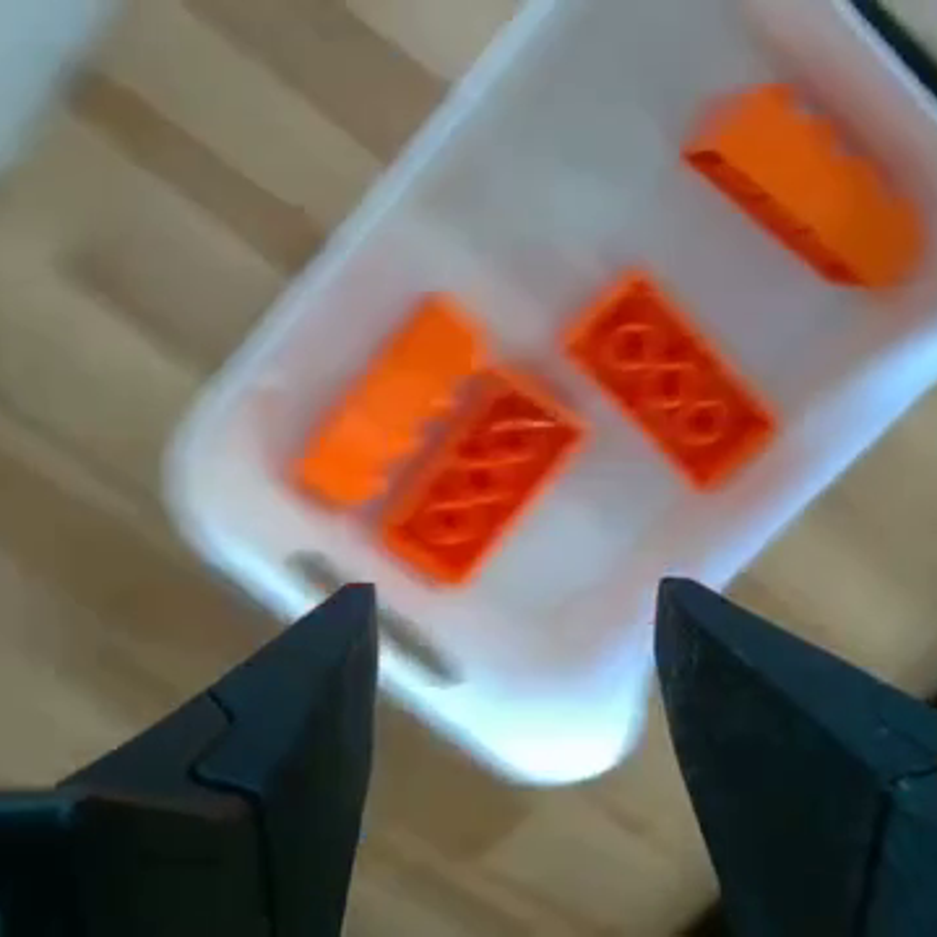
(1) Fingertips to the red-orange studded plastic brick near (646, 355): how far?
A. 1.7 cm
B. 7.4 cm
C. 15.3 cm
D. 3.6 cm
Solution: C
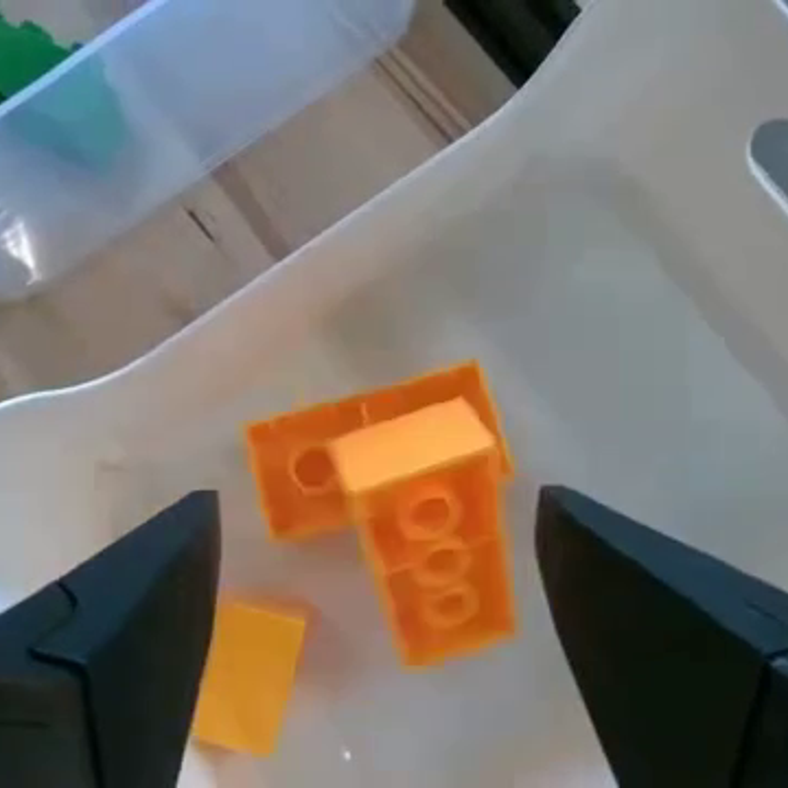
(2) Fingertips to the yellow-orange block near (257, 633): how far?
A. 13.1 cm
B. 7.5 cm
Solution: B
